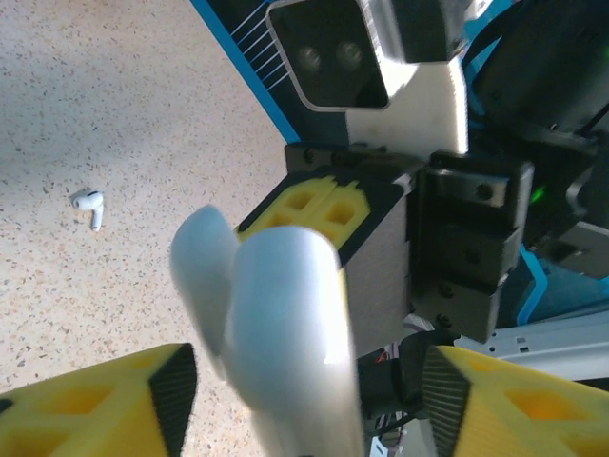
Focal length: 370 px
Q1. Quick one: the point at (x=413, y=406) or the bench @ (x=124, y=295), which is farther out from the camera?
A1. the point at (x=413, y=406)

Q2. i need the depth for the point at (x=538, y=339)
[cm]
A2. Its depth is about 37.6 centimetres.

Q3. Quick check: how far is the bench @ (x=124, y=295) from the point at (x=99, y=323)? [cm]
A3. Just about 3.0 centimetres.

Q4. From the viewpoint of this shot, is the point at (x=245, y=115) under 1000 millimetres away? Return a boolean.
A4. true

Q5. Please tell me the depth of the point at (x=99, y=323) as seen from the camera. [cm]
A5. The camera is 27.7 centimetres from the point at (x=99, y=323).

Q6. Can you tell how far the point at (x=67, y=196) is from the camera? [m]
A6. 0.297 metres.

